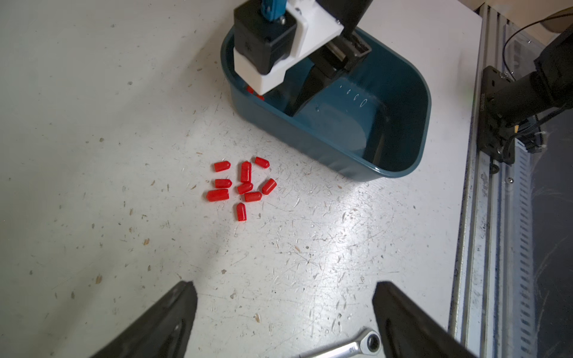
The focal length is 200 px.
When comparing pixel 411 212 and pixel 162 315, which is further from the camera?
pixel 411 212

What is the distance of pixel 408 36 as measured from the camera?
0.383 metres

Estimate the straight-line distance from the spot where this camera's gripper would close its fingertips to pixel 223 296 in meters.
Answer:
0.137

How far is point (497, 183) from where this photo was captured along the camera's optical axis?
0.334 metres

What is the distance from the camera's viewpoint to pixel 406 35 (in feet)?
1.254

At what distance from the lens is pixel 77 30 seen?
0.233m

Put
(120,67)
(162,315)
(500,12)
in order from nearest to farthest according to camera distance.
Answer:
(162,315)
(120,67)
(500,12)

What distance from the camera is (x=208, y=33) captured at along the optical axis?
27.6 centimetres

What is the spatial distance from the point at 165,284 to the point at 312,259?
15.0cm

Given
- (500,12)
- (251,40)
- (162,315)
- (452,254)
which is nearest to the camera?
(162,315)

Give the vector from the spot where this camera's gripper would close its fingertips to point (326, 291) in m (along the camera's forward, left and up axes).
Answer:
(0.129, -0.046, -0.070)

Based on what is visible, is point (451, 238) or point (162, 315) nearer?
point (162, 315)

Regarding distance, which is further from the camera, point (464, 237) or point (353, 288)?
point (464, 237)

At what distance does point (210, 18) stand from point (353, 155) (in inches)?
10.52

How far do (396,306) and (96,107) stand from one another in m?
0.308

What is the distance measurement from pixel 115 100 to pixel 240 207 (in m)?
0.179

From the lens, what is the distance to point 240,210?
0.218 metres

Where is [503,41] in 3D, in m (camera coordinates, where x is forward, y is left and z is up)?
(0.467, -0.509, 0.297)

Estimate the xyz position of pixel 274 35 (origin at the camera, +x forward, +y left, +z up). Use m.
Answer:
(0.119, 0.007, 0.078)

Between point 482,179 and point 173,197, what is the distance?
0.458m

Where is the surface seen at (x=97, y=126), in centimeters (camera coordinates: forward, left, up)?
(21.2, 20.0, 5.0)

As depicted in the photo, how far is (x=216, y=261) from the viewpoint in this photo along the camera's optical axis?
0.206 metres

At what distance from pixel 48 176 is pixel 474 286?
50.9cm

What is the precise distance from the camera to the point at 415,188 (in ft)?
0.960

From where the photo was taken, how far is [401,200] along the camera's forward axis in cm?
28.2

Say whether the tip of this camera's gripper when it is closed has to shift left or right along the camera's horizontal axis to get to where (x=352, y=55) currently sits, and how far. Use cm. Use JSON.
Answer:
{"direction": "right", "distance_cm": 5.7}

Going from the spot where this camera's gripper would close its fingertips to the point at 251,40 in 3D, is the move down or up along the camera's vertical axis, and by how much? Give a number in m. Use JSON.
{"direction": "up", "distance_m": 0.128}
